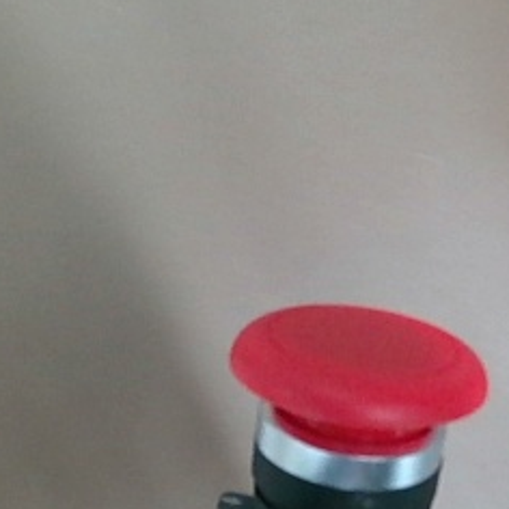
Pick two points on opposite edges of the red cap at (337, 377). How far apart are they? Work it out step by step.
True size ≈ 3.7 cm
Opposite edges: (232, 367), (485, 393)
Size in the image = √((485 − 232)² + (393 − 367)²) = 254 px
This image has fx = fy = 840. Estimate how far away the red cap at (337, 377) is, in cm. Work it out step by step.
Depth = focal length × true size / size in the image = 840 × 3.7 / 254 = 12.2 cm
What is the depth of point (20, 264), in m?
0.386
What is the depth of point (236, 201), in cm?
40.0
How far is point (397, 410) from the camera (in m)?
0.115
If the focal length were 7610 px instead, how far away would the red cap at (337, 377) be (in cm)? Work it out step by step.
Depth = focal length × true size / size in the image = 7610 × 3.7 / 254 = 110.9 cm
